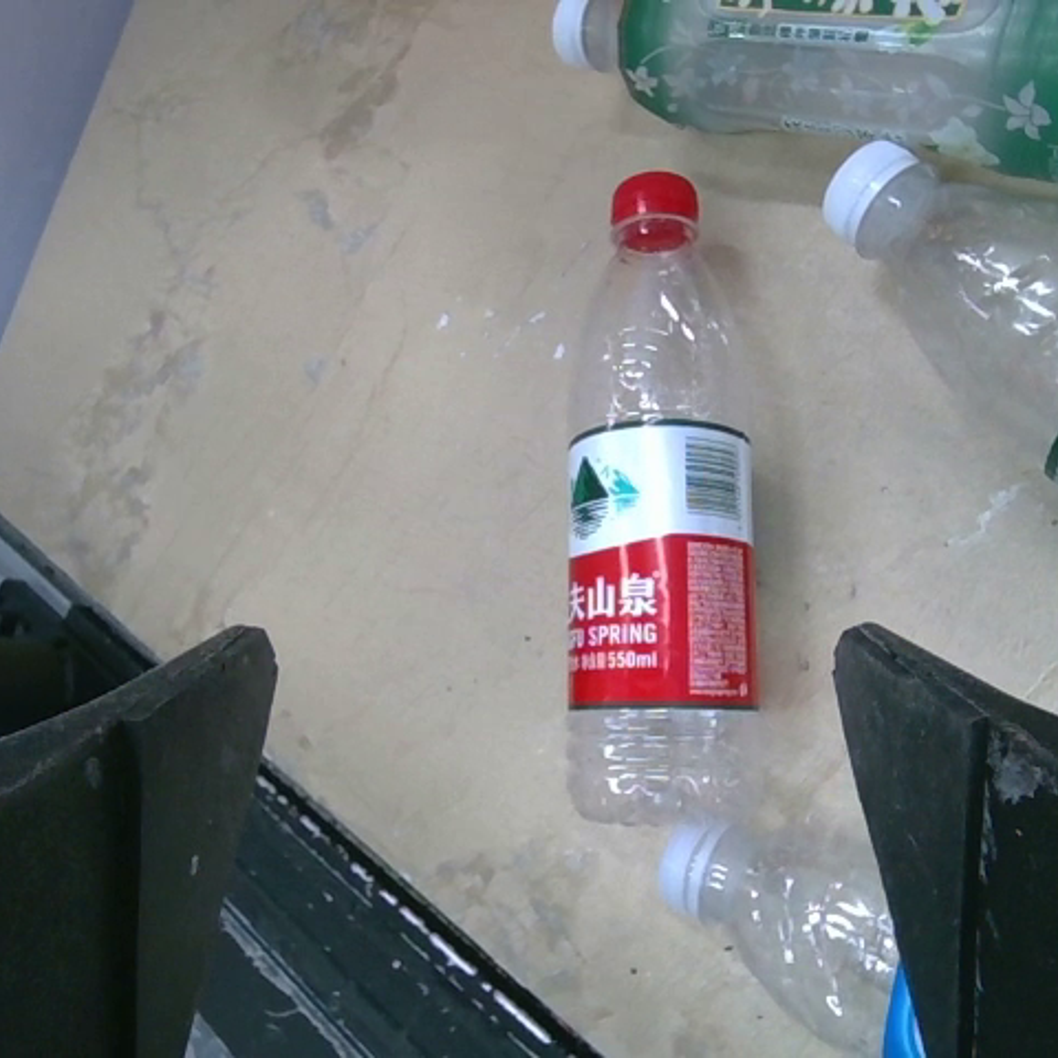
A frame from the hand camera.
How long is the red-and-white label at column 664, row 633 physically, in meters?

0.087 m.

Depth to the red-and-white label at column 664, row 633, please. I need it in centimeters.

29.0 cm.

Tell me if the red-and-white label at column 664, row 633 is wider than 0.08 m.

Nope.

